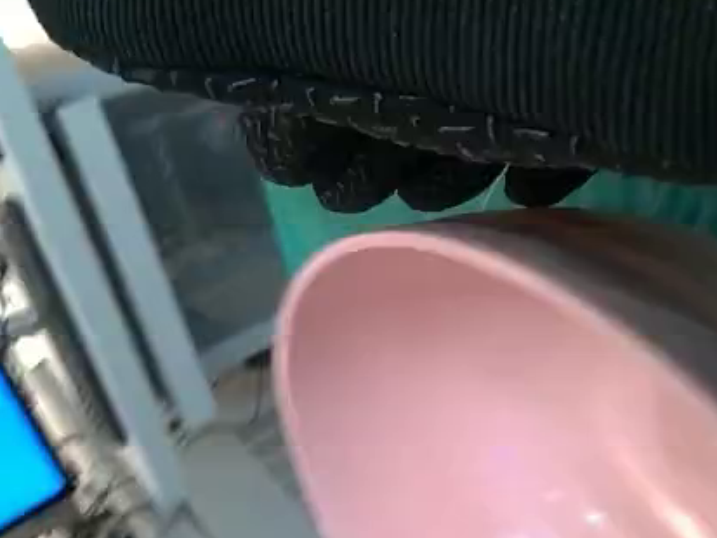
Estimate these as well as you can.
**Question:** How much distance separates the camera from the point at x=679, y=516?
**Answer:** Approximately 15.9 centimetres.

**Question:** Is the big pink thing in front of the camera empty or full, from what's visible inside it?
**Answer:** looks empty

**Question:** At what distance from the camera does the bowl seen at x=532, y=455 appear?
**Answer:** The bowl seen at x=532, y=455 sits about 17.6 centimetres away.

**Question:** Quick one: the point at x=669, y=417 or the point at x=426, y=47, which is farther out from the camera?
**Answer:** The farther one is the point at x=669, y=417.

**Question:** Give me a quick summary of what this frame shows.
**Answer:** A pink bowl fills the lower right under a black ribbed gripper part, with a blurry room, pale grey bars and a bright blue screen behind on the left.

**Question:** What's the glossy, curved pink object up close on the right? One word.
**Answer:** bowl

